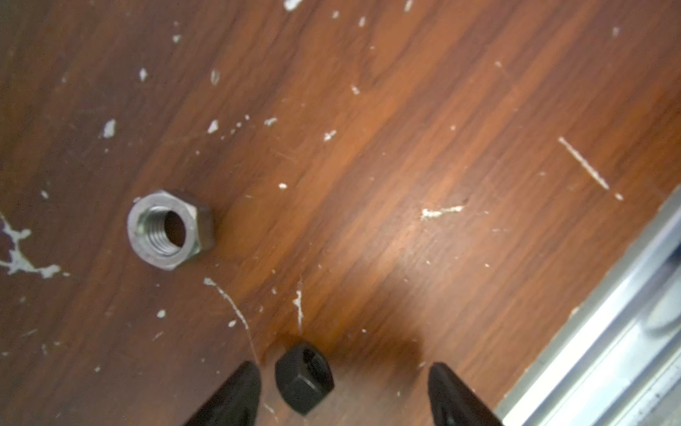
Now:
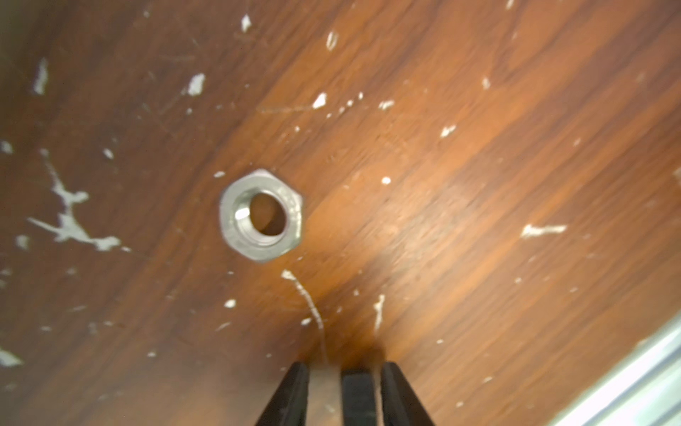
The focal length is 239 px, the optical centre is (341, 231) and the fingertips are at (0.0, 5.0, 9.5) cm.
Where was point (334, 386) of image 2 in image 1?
[270, 385]
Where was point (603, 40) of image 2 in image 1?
[454, 38]
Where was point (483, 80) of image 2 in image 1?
[352, 88]
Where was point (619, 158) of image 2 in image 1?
[498, 137]
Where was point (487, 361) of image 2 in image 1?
[416, 346]
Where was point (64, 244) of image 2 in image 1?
[15, 276]
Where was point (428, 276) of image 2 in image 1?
[339, 268]
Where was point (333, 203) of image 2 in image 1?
[239, 211]
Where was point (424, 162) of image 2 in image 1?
[314, 165]
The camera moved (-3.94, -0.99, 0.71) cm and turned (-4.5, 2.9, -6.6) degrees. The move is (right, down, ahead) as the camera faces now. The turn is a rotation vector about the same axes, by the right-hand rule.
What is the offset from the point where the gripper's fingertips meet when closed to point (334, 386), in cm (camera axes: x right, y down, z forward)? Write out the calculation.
Match in image 1: (270, 385)
Lens distortion: small
Corrected for the turn = (270, 385) rotated by (4.5, -2.9, 6.6) degrees = (244, 353)
Shift in x = 244 - 334 = -90 px
Pixels from centre = 244 - 341 = -97 px
Depth = (focal length * move right - pixels from centre * move ahead) / shift = (239 * (-3.94) - (-97) * 0.71) / (-90) = (-941.66 - (-68.87)) / (-90) = -872.79 / (-90) = 9.7 cm
Right of the camera: about -0.3 cm
Down from the camera: about 5.9 cm
Offset = (right, down, depth) - fingertips = (-0.3, 5.9, 9.7) - (0.0, 5.0, 9.5) = (-0.3, 0.9, 0.2) cm
Between the fingers? yes
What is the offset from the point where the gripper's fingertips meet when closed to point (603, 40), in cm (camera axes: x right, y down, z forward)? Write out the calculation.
Match in image 1: (454, 38)
Lens distortion: small
Corrected for the turn = (454, 38) rotated by (4.5, -2.9, 6.6) degrees = (470, 25)
Shift in x = 470 - 603 = -133 px
Pixels from centre = 470 - 341 = 129 px
Depth = (focal length * move right - pixels from centre * move ahead) / shift = (239 * (-3.94) - 129 * 0.71) / (-133) = (-941.66 - 91.59) / (-133) = -1033.25 / (-133) = 7.8 cm
Right of the camera: about 8.5 cm
Down from the camera: about -5.8 cm
Offset = (right, down, depth) - fingertips = (8.5, -5.8, 7.8) - (0.0, 5.0, 9.5) = (8.5, -10.8, -1.7) cm
Between the fingers? no
